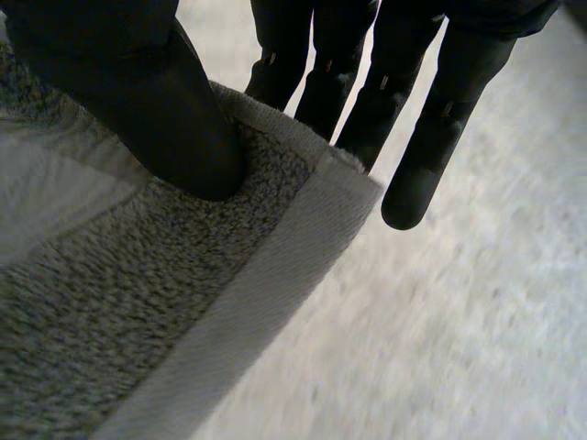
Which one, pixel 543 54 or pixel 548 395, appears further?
pixel 543 54

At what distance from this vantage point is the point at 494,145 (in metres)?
0.722

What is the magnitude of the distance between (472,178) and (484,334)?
28.1 centimetres

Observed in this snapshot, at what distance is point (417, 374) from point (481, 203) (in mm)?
336

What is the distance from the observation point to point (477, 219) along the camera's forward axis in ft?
2.041

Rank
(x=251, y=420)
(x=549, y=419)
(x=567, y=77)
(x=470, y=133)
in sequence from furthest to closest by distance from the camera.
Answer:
(x=567, y=77) → (x=470, y=133) → (x=549, y=419) → (x=251, y=420)

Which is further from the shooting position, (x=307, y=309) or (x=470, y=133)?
(x=470, y=133)

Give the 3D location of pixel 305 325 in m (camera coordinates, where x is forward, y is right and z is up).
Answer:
(0.448, 0.019, -0.135)

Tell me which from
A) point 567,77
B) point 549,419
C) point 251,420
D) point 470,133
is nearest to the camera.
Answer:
point 251,420

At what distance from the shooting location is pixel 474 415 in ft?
1.589

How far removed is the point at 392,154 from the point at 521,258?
28.8 cm

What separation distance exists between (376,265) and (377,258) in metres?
0.010

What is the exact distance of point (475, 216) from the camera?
624mm

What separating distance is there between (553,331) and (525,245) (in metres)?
0.147

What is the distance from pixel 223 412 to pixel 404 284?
295mm

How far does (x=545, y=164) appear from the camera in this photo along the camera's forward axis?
2.473 feet

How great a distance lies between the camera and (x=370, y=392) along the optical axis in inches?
17.42

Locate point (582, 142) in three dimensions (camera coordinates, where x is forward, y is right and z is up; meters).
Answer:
(0.831, 0.680, 0.173)

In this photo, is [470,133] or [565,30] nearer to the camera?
[470,133]

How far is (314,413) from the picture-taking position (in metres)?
0.411

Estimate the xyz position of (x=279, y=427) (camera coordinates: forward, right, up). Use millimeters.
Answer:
(394, -12, -231)

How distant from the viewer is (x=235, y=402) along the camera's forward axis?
389 millimetres

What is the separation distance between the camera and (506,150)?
2.394ft
